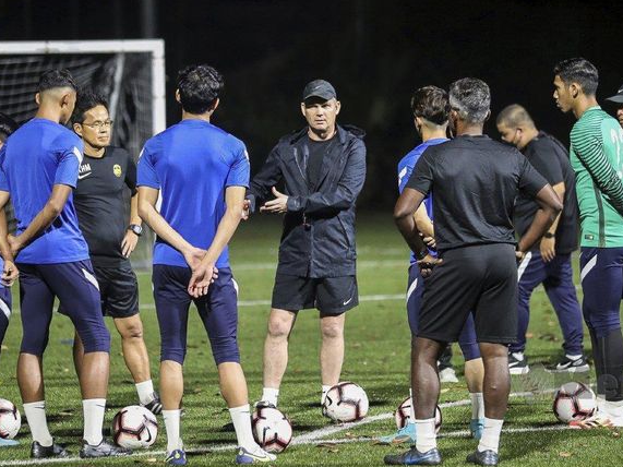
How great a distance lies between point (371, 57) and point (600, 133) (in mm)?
57593

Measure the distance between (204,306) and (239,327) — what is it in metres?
13.1

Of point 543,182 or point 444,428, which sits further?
point 444,428

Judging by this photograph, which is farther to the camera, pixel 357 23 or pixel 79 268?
pixel 357 23

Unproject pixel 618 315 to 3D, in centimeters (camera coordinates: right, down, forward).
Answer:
(197, 53, 1604)

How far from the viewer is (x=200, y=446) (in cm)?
1512

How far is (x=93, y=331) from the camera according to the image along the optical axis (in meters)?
14.1

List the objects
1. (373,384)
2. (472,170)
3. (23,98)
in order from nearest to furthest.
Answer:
1. (472,170)
2. (373,384)
3. (23,98)

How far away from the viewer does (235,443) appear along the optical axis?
1523 cm

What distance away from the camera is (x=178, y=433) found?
13749 millimetres

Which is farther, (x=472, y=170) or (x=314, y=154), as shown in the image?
(x=314, y=154)

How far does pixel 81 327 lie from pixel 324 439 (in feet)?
6.86

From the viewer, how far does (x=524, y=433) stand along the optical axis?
51.4ft

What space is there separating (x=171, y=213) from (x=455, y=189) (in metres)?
1.56

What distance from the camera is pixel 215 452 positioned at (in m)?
14.7

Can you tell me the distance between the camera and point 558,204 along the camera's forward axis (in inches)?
535

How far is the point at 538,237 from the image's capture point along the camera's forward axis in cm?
1388

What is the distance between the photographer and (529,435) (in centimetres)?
1551

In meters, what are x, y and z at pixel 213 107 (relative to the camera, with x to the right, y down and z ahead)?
(-0.54, -0.70, 13.84)

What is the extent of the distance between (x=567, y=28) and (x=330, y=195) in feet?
174

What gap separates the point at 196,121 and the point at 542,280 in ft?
29.0

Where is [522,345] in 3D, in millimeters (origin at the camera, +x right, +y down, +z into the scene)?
(1777, 944, 21122)

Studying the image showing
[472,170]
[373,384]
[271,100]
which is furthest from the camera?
[271,100]
